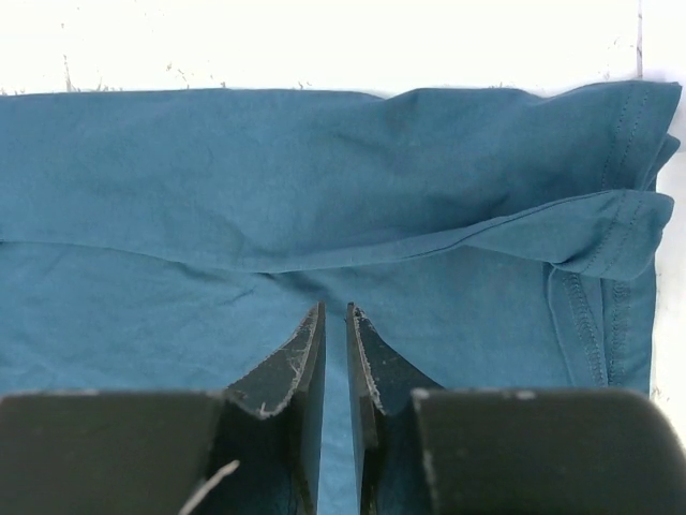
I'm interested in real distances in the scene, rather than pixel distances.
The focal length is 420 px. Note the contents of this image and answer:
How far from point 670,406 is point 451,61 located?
21.9 centimetres

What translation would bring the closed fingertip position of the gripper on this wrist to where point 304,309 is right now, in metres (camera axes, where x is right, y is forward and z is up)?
(-0.020, 0.104, -0.010)

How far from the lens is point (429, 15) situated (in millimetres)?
218

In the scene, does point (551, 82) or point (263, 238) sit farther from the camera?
point (263, 238)

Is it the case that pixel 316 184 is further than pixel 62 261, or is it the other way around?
pixel 62 261

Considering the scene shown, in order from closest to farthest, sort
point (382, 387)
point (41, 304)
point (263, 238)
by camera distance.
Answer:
point (382, 387), point (263, 238), point (41, 304)

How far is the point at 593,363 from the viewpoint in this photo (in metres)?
0.214

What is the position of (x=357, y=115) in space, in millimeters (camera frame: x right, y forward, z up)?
(9, 232, 79)

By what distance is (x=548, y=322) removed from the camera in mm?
219

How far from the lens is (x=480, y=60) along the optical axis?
0.214 metres

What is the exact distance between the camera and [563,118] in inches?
7.55

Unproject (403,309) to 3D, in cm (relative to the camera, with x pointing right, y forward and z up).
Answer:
(3.5, 23.7, -2.9)

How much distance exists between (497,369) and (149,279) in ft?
0.735

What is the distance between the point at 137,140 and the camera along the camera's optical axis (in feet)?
0.883

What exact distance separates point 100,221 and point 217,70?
0.130 m

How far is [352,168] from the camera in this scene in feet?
0.776

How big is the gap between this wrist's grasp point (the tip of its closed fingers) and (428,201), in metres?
0.105

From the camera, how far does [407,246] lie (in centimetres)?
22.1

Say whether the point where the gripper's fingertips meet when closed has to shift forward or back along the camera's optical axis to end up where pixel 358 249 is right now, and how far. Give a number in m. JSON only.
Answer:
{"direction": "forward", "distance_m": 0.088}

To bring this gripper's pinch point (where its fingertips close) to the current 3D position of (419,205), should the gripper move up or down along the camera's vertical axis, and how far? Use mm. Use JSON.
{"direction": "up", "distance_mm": 50}

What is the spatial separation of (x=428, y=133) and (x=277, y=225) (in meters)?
0.101

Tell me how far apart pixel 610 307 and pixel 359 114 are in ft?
0.544

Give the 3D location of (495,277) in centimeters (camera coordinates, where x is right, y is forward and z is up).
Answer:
(8.3, 22.3, -1.0)

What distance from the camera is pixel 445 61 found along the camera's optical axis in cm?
21.8

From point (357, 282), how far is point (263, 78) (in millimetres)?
131

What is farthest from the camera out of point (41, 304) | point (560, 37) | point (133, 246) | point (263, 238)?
point (41, 304)

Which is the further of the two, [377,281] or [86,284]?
[86,284]
